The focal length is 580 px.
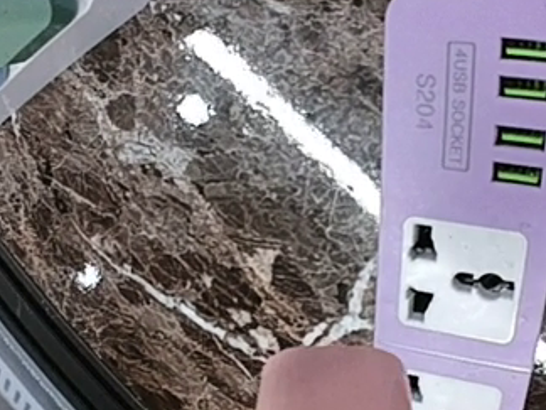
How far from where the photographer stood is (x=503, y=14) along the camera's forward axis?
12.4cm

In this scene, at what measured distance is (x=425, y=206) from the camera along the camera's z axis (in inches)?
5.87

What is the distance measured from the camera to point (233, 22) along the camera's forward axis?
0.195 meters

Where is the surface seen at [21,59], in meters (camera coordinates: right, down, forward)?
(-0.097, -0.054, 0.202)

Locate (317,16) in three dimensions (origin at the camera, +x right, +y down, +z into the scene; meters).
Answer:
(0.014, -0.061, 0.179)

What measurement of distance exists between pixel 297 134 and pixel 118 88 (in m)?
0.083

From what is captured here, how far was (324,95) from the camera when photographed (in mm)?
186

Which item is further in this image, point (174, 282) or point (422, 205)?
point (174, 282)

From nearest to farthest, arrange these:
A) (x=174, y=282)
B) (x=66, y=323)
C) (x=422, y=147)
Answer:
1. (x=422, y=147)
2. (x=174, y=282)
3. (x=66, y=323)

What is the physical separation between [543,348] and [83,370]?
0.242 metres

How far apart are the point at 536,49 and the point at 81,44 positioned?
171mm

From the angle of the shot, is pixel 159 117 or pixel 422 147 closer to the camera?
pixel 422 147

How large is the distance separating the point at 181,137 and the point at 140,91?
0.026 m

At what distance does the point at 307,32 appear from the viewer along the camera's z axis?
0.182 meters

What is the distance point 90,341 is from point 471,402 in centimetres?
20.7

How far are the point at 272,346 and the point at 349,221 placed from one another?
0.068 meters

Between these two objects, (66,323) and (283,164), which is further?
(66,323)

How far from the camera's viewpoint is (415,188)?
0.488ft

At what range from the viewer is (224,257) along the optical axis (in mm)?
228

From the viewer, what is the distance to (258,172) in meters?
0.208

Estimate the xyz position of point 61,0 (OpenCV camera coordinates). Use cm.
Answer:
(-7.4, -6.9, 18.3)

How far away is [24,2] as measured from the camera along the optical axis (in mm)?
168

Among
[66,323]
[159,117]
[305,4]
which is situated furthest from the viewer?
[66,323]
